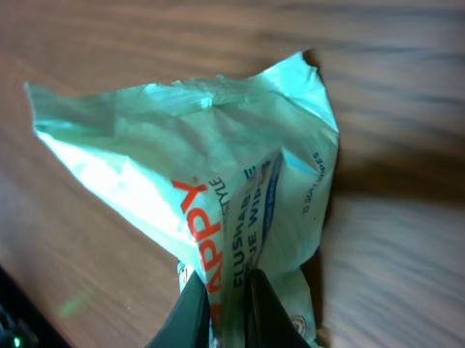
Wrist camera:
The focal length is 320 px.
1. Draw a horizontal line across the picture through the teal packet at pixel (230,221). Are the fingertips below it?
Yes.
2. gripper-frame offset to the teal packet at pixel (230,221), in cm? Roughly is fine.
0 centimeters right; 3 centimeters up; 1 centimeter back.
